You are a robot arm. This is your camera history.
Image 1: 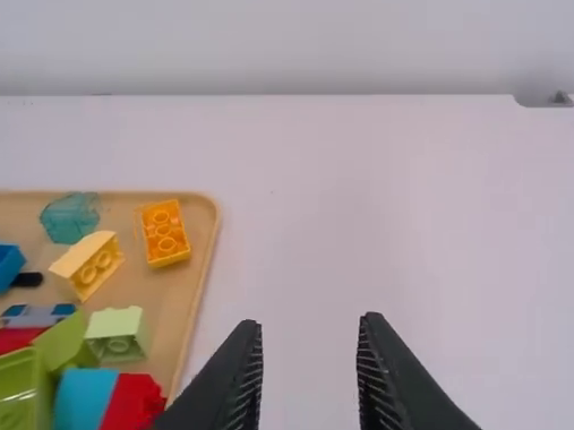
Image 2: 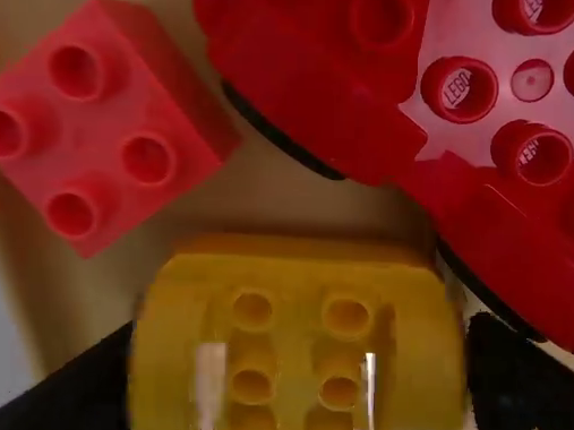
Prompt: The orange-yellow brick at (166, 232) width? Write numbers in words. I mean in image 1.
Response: Three centimetres.

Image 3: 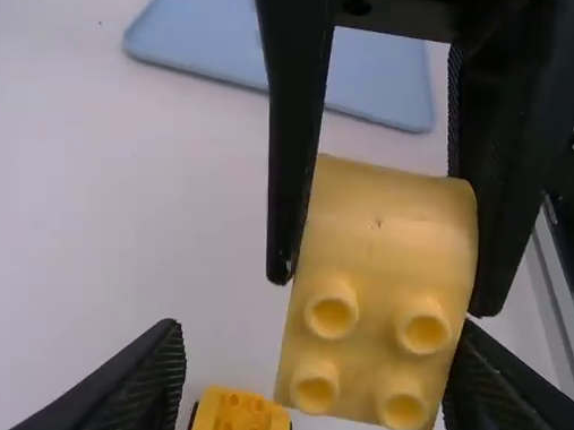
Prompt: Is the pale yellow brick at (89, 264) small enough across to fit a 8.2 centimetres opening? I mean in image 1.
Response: Yes.

